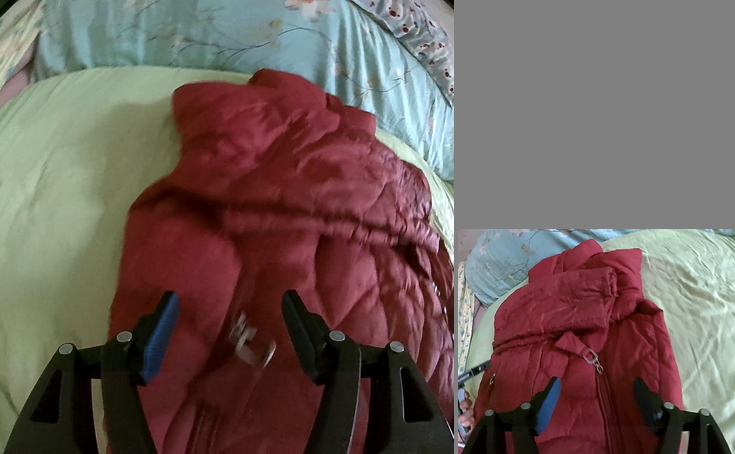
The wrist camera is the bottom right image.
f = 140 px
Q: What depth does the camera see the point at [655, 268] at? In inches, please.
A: 9.7 in.
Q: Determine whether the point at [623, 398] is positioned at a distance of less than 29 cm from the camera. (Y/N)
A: Y.
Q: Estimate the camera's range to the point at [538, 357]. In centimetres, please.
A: 23.1 cm.
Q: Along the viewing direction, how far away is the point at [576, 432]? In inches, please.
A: 5.3 in.
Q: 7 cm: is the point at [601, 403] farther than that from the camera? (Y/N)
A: Y.
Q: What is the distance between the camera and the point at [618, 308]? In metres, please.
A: 0.198 m.
